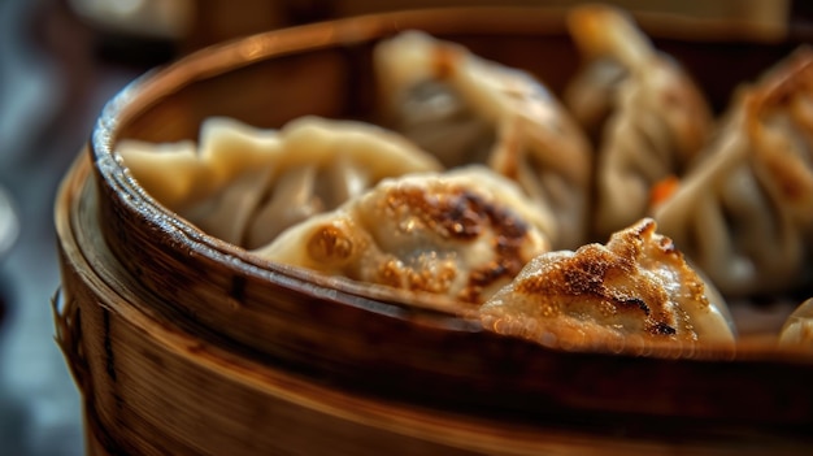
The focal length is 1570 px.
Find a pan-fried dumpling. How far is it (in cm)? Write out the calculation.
Location: (269, 172)
Endpoints: (142, 185), (435, 159)
Size in the image = √((435 - 142)² + (185 - 159)²) = 294 px
Physical size ≈ 8.0 cm
Distance = focal length × physical size / size in the image = 1570 × 8.0 / 294 = 42.7 cm
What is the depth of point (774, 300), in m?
0.461
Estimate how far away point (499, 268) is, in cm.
37.3
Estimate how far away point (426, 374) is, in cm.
30.0
